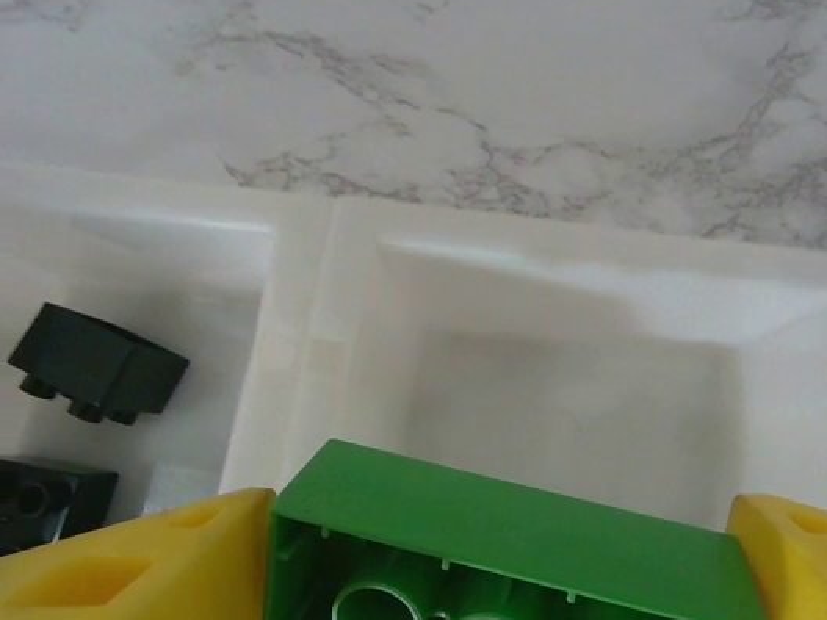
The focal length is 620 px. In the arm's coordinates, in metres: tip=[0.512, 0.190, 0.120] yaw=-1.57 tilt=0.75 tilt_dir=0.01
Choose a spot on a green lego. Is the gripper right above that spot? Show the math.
Green lego: at (517, 533)
Spot straight below the gripper: (504, 524)
Offset right in the image ≈ 0.002 m
Offset up in the image ≈ -0.001 m
Image right, in the arm's axes = (cos(yaw), sin(yaw)) = (cos(-1.57), sin(-1.57)) = (0.001, -1.000)
Image up, in the arm's axes = (-sin(yaw), cos(yaw)) = (1.000, 0.001)
Move = offset right * image right + offset up * image up = 0.002 * (0.001, -1.000) + (-0.001) * (1.000, 0.001) = (-0.001, -0.002) m
Target = tip + move = (0.512, 0.190) + (-0.001, -0.002) = (0.511, 0.188) m
Length of the move = sqrt((-0.001)^2 + (-0.002)^2) = 0.002 m
Lined up (within 0.02 m)? 0.002 < 0.02, so yes
